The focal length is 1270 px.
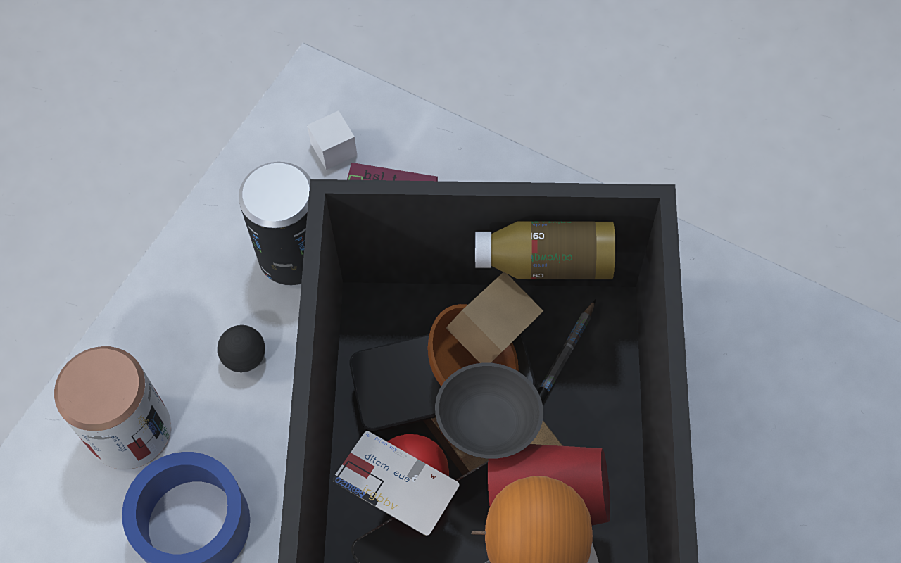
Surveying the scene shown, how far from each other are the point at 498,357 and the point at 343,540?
0.205m

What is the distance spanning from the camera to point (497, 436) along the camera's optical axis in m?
1.002

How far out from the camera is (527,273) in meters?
1.052

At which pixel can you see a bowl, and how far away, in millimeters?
[488,410], 1015 millimeters

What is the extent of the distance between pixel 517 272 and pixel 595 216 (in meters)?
0.083

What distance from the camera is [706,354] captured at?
45.69 inches

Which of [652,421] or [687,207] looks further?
[687,207]

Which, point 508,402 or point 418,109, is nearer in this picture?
point 508,402

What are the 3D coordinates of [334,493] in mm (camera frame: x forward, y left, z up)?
(1104, 100, -184)

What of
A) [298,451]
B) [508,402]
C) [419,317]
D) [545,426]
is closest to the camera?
[298,451]

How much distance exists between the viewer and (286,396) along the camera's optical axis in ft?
3.765

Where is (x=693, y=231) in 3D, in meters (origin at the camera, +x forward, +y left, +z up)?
(1.216, -0.232, 0.047)

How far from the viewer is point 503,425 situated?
3.307 feet

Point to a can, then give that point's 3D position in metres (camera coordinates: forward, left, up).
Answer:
[277,218], at (1.089, 0.148, 0.054)

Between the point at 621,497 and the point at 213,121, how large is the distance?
4.439 ft

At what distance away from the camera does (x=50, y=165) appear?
2.202m

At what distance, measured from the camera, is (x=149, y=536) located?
1093mm

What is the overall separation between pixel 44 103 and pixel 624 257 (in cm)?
145.4

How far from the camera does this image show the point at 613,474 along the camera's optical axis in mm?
1109
